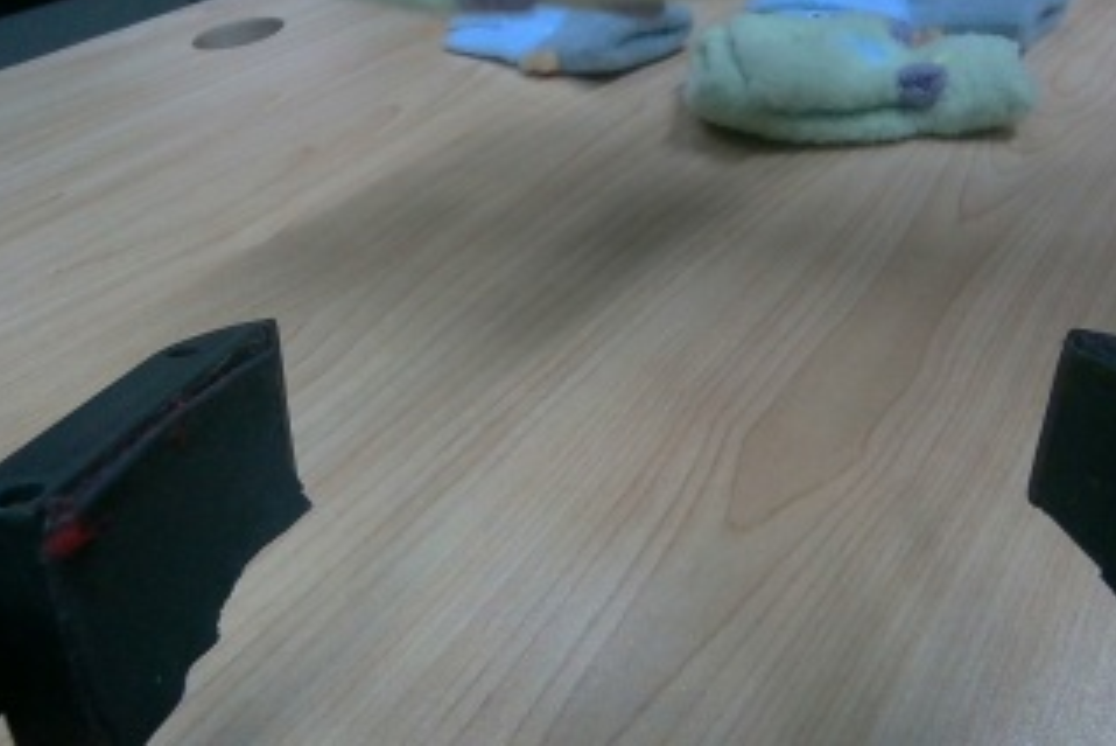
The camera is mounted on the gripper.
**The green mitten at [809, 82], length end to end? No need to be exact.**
11 cm

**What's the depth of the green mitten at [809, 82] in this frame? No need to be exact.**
25 cm

